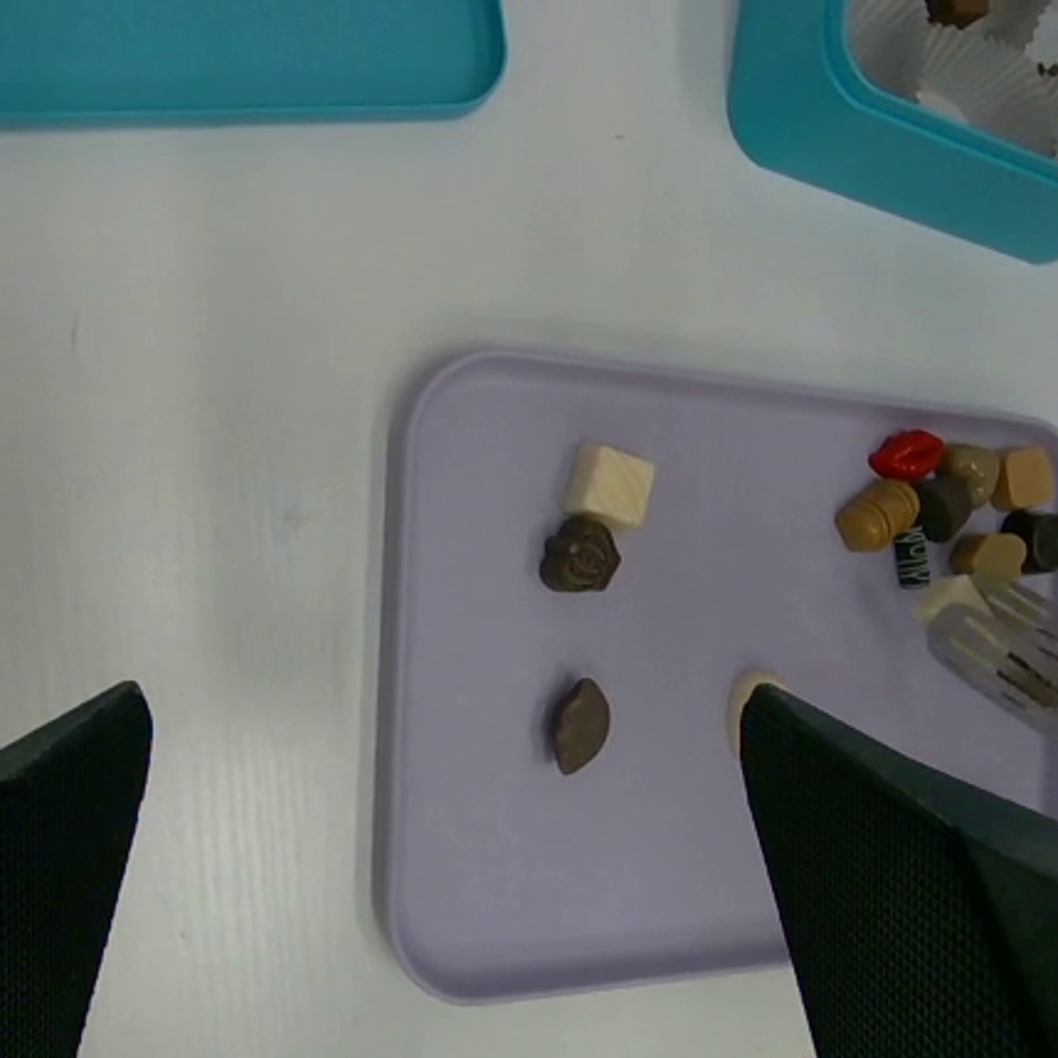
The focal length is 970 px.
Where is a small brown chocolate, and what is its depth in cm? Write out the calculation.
Location: (580, 561)
Edge pixels: (580, 516), (580, 590)
Span in pixels = 590 - 516 = 74 px
Physical span ≈ 2.5 cm
Depth = focal length · physical span / span in pixels = 970 · 2.5 / 74 = 32.8 cm
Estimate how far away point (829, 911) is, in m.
0.116
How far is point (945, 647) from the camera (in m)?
0.391
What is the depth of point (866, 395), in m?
0.377
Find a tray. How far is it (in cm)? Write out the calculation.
Location: (526, 876)
Edge pixels: (715, 969), (740, 380)
Span in pixels = √((740 - 715)² + (969 - 380)²) = 590 px
Physical span ≈ 22.2 cm
Depth = focal length · physical span / span in pixels = 970 · 22.2 / 590 = 36.5 cm
